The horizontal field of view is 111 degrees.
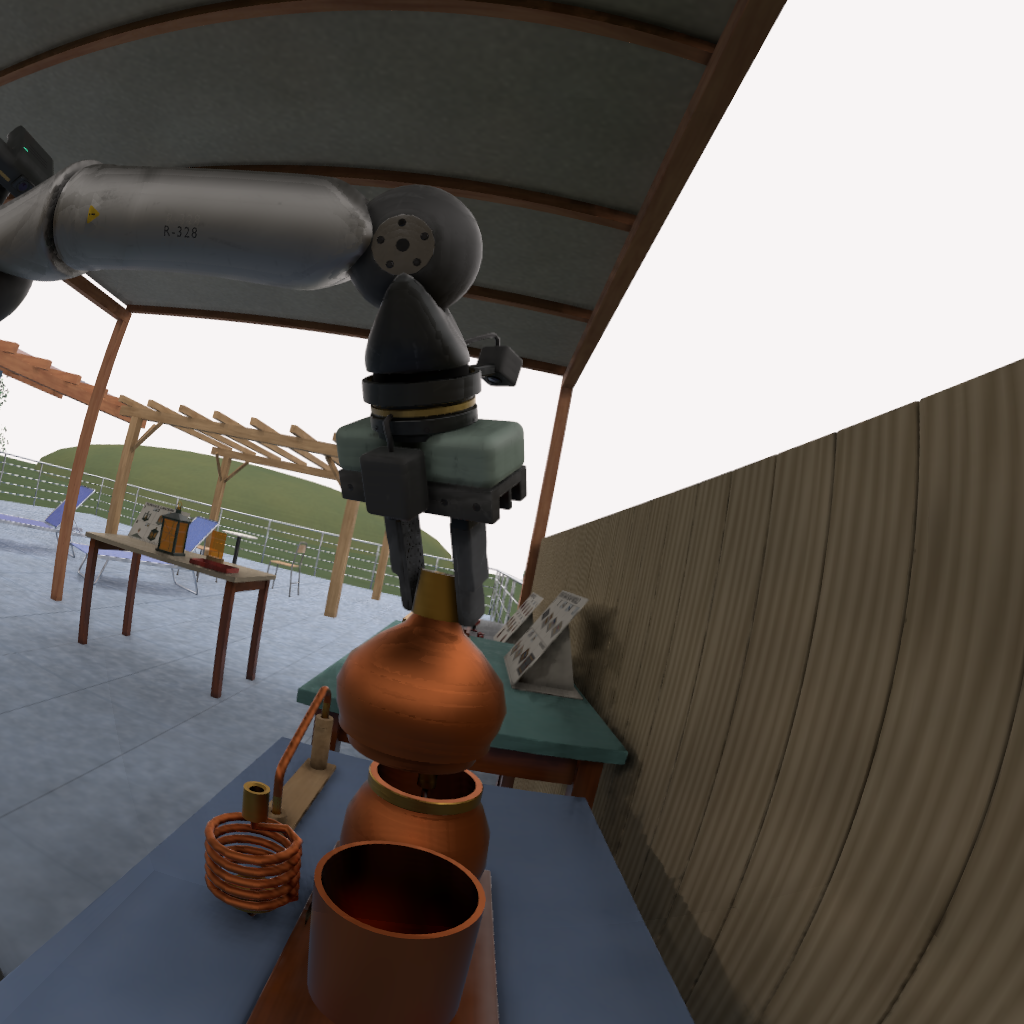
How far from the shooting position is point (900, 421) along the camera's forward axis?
41.6 cm

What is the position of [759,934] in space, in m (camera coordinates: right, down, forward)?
(0.267, 0.456, 0.400)

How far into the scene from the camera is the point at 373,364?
26.8 centimetres

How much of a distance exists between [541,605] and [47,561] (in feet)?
18.301

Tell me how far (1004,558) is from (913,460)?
14.9 cm

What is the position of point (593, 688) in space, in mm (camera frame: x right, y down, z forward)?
(221, 479, 1375)

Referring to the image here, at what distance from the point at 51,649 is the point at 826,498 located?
3695 mm

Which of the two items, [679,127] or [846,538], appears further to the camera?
[679,127]

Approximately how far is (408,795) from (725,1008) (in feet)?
1.532

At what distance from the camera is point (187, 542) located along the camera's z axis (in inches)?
213.85

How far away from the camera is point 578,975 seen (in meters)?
0.375

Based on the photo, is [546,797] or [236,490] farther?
[236,490]

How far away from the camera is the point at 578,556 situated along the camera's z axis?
2.032 meters

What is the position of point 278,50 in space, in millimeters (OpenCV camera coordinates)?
(-760, -1502, 1140)

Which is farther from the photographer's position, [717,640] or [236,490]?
[236,490]

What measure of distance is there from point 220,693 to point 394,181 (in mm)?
2816

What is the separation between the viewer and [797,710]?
19.49 inches

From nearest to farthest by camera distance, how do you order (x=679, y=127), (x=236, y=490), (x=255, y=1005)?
(x=255, y=1005) < (x=679, y=127) < (x=236, y=490)

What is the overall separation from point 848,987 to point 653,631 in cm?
79.0

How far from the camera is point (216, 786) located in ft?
5.549

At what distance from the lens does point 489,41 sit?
1111 millimetres

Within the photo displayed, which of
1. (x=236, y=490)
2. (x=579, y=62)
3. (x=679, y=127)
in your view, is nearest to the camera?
(x=579, y=62)

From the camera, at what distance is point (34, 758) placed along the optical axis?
49.56 inches
